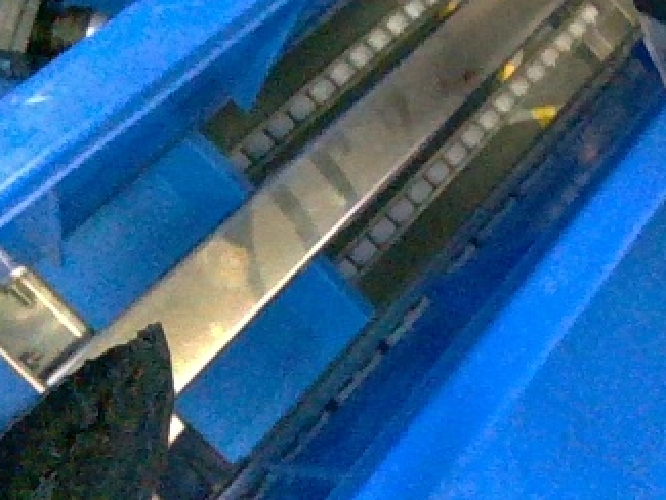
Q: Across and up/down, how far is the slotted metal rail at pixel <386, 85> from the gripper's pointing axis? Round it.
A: Left by 3 cm, down by 8 cm.
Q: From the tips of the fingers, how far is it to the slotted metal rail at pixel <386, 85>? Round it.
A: 29 cm.
